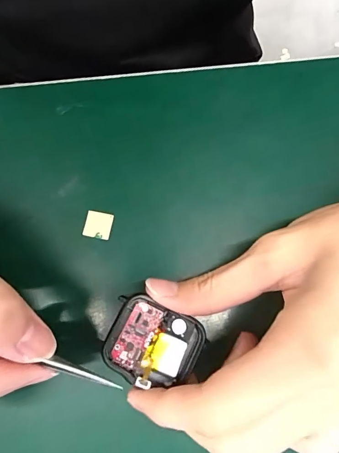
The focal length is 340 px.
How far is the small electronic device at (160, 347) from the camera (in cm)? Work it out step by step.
Edges: (111, 326), (195, 364)
Physical size ≈ 4.4 cm
Size in the image = √((195 - 111)² + (364 - 326)²) = 92 px
Depth = focal length · physical size / size in the image = 340 · 4.4 / 92 = 16.3 cm
